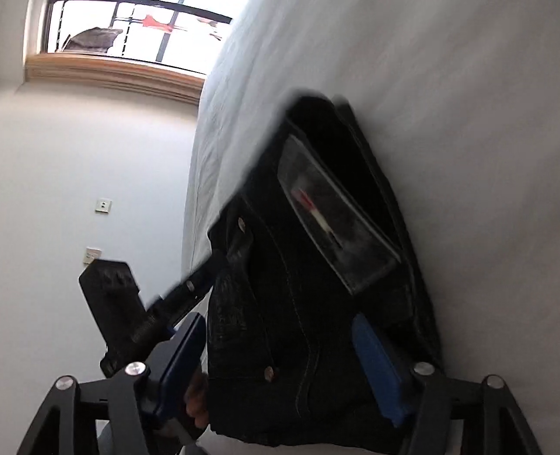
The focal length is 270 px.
Between the surface at (160, 382) and the surface at (388, 306), the greater distance from the camera belongs to the surface at (388, 306).
From where the picture was taken, the surface at (402, 261) is about 105 millimetres away.
Along the camera's viewing axis, the surface at (401, 347) is 94 millimetres out.
